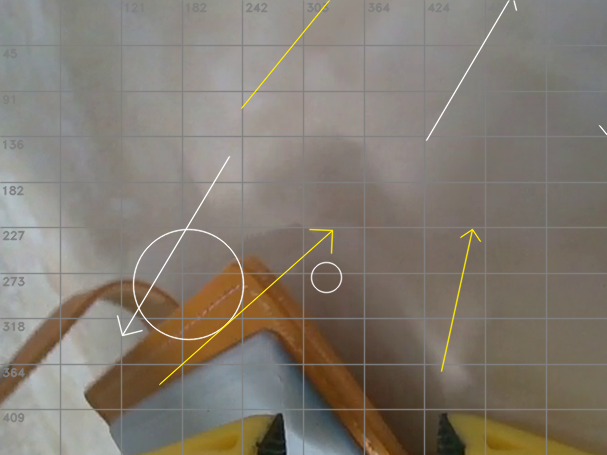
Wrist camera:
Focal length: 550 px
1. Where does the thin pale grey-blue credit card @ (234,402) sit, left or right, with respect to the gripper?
left
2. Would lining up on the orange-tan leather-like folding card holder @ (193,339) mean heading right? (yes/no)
no
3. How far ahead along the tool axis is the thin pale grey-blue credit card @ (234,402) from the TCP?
2.0 centimeters
